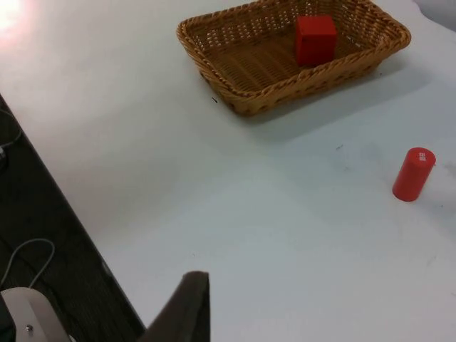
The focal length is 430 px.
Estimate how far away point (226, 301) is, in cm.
40.9
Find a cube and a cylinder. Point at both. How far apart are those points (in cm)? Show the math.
Cube: at (315, 40), depth ~ 59.5 cm
Cylinder: at (412, 174), depth ~ 45.8 cm
Gap in the image plane ~ 20.1 cm
Depth gap = 59.5 - 45.8 = 13.7 cm
Total distance = sqrt(gap in the image plane**2 + depth gap**2) = sqrt(20.1**2 + 13.7**2) = 24.3 cm
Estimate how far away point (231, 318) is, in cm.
39.8
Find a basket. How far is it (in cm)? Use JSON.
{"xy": [242, 96], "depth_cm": 52.2}
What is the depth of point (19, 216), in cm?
137.9
